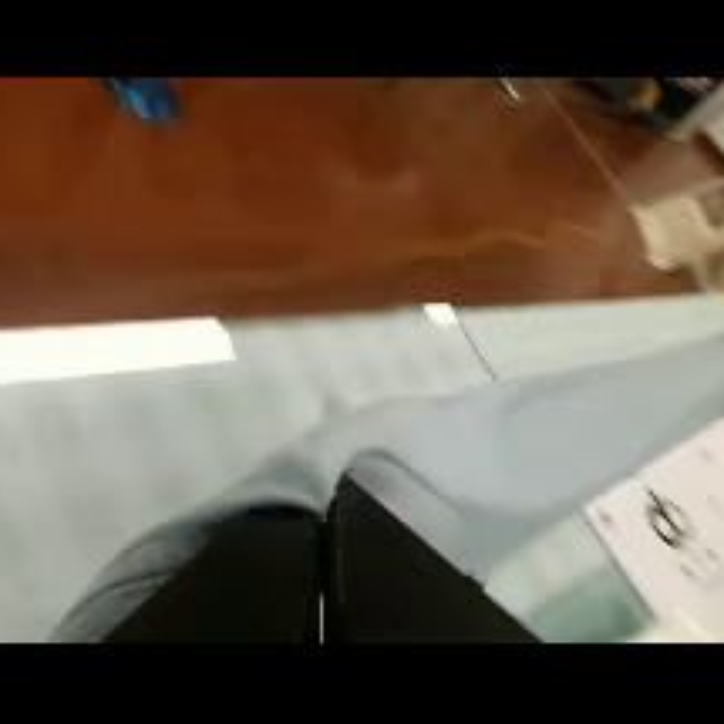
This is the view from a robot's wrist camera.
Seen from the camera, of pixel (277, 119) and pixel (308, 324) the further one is pixel (277, 119).
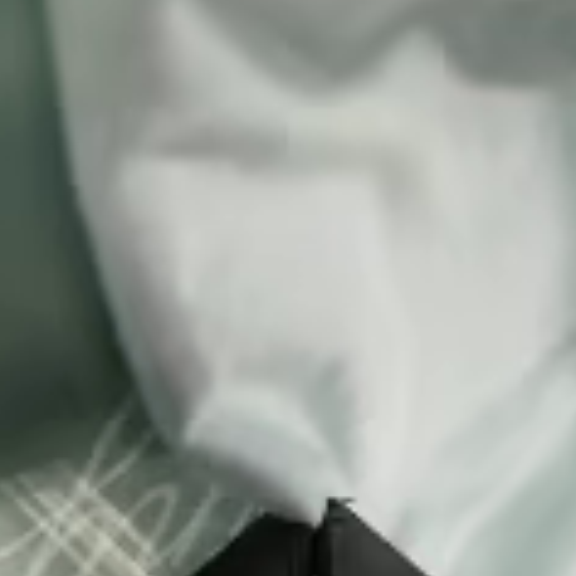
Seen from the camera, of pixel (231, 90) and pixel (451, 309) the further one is pixel (451, 309).
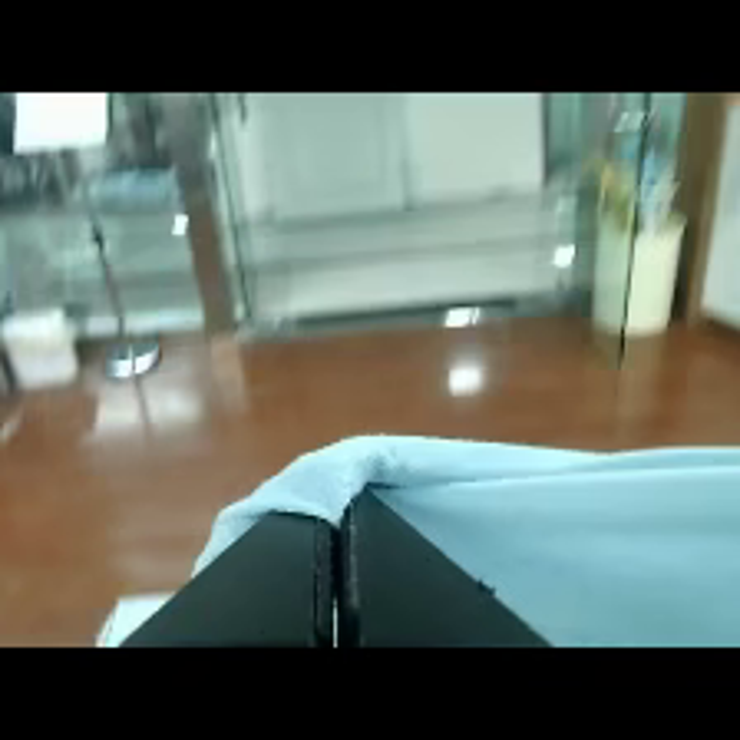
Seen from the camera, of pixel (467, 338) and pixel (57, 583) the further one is pixel (467, 338).
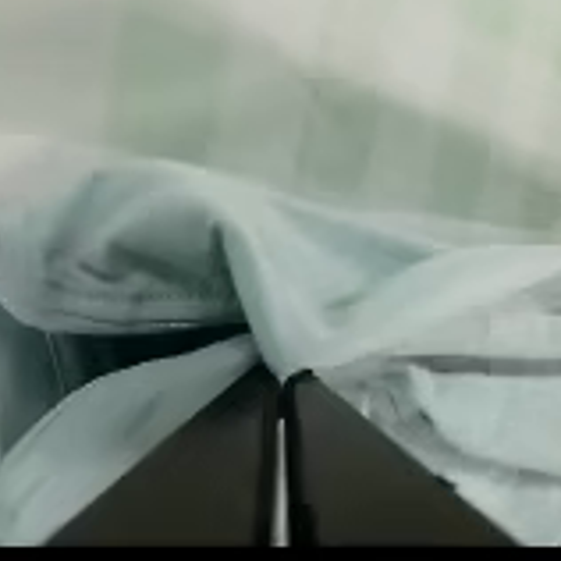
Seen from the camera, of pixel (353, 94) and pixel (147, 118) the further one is pixel (353, 94).
